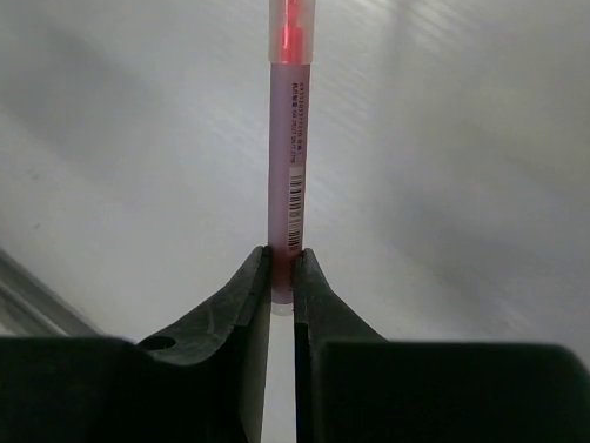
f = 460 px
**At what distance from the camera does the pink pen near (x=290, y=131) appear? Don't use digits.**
five inches

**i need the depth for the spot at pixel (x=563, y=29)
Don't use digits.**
seven inches

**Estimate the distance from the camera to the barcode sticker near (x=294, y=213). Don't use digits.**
five inches

